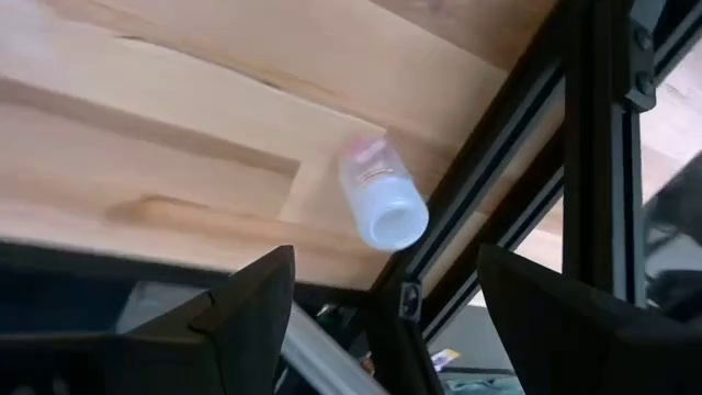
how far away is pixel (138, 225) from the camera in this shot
~201 millimeters

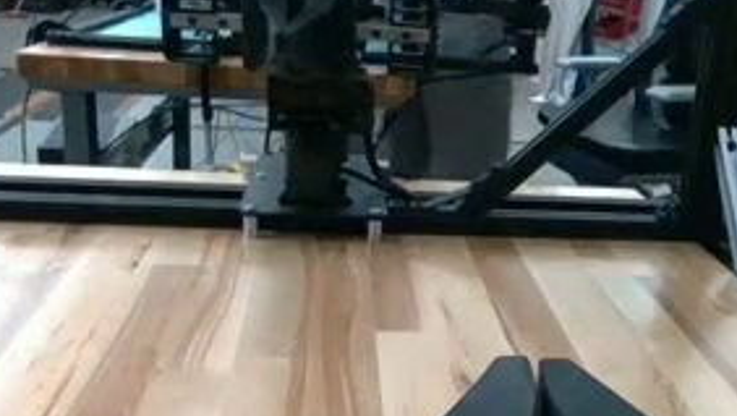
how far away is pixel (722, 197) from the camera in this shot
~755 millimeters

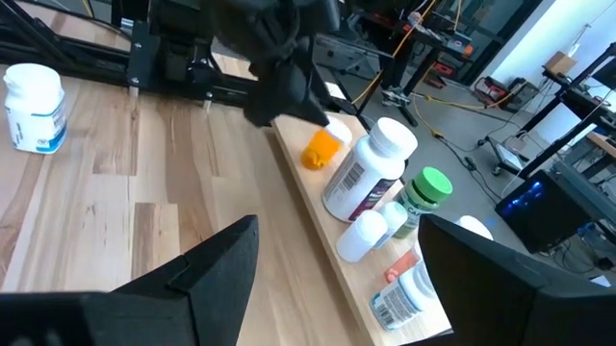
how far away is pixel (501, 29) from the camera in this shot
~4089 millimeters

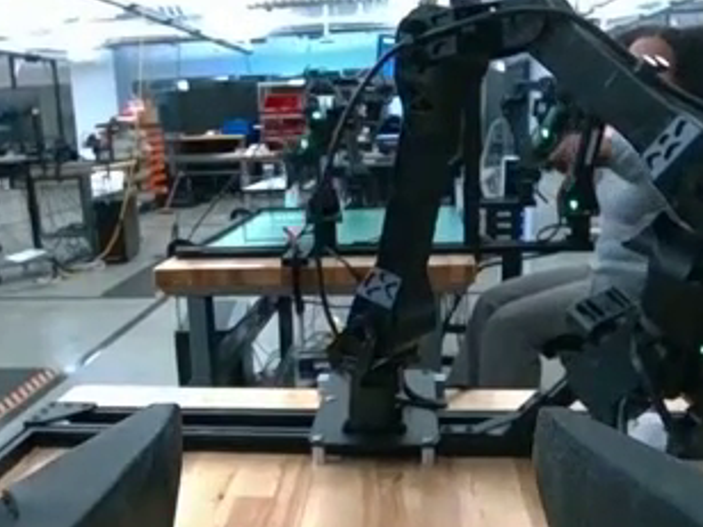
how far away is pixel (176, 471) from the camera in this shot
~101 millimeters

